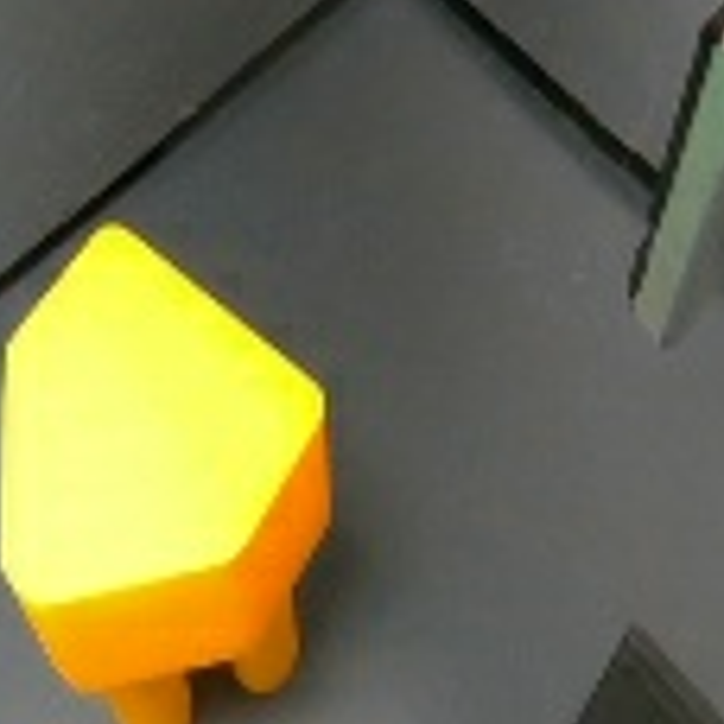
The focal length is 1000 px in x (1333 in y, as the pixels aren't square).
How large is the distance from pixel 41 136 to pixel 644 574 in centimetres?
22.1

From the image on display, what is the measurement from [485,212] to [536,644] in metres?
0.12

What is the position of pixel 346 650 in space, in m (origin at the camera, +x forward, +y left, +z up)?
(0.290, 0.004, -0.061)

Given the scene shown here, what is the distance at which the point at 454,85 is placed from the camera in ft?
1.23

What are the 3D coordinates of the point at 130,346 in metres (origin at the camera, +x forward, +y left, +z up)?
(0.210, 0.049, 0.003)

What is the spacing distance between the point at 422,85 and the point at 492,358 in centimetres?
9.4

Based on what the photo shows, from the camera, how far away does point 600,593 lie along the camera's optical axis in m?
0.30

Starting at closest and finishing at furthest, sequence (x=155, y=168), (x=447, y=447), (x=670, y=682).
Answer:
(x=670, y=682), (x=447, y=447), (x=155, y=168)

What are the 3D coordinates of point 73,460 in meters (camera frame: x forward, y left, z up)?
(0.201, 0.057, -0.014)

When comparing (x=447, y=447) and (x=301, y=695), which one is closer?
(x=301, y=695)

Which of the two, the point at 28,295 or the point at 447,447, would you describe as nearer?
the point at 447,447

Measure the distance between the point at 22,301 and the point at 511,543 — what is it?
0.563 feet

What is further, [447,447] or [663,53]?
[663,53]

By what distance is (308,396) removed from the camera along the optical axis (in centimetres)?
20.6

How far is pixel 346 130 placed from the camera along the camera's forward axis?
36.6 centimetres

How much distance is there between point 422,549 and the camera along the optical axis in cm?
30.1

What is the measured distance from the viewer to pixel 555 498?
1.010ft

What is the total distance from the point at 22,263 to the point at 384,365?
0.13 meters

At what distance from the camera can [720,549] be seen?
301 mm

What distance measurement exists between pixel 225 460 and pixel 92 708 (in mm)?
112

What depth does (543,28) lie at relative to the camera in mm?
364

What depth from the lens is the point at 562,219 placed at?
0.35 m

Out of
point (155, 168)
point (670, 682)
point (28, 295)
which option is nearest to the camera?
point (670, 682)
